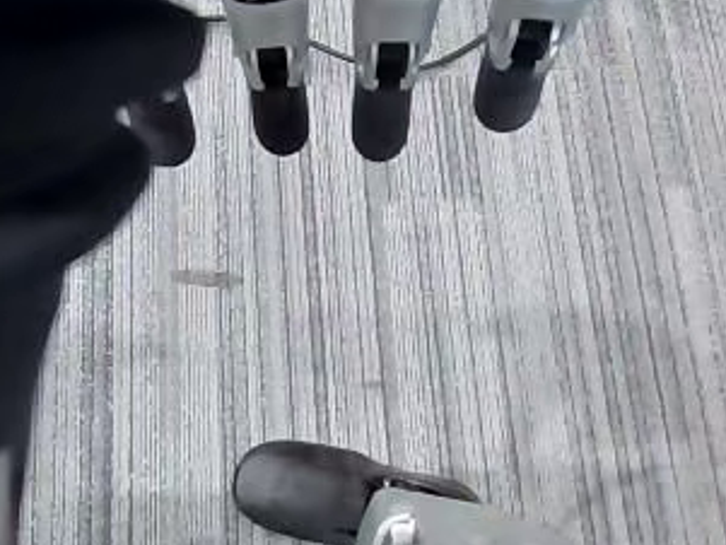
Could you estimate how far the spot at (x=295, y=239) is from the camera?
25.1 in

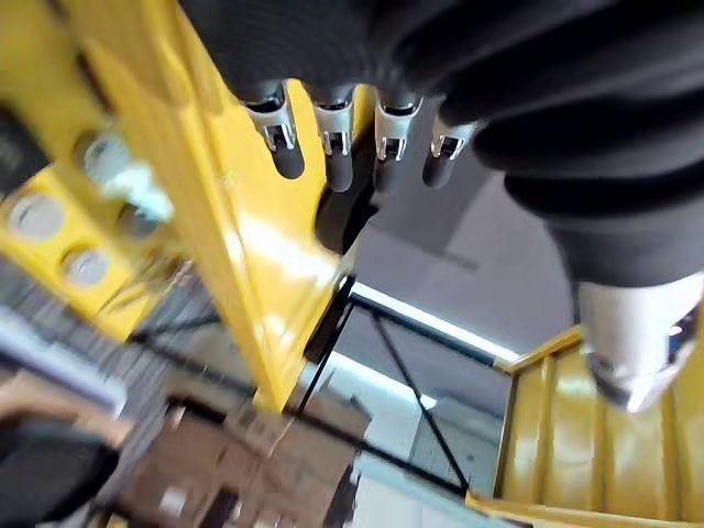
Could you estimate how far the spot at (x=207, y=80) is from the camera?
6.3 in

